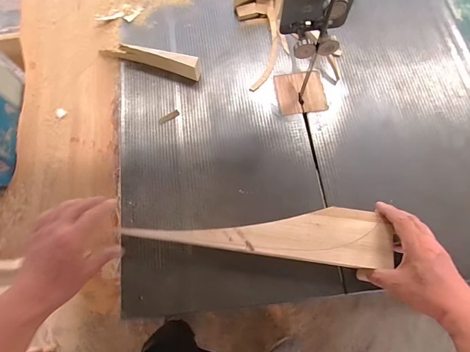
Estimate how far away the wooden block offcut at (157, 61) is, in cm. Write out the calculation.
Opposite edges: (100, 50), (199, 79)
True size ≈ 19.2 cm
Size in pixels = √((199 - 100)² + (79 - 50)²) = 103 px
Focal length ≈ 310 px
Distance = focal length × true size / size in pixels = 310 × 19.2 / 103 = 57.8 cm
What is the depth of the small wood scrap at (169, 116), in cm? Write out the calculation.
Opposite edges: (158, 123), (179, 111)
True size ≈ 4.2 cm
Size in pixels = √((179 - 158)² + (123 - 111)²) = 24 px
Distance = focal length × true size / size in pixels = 310 × 4.2 / 24 = 54.2 cm
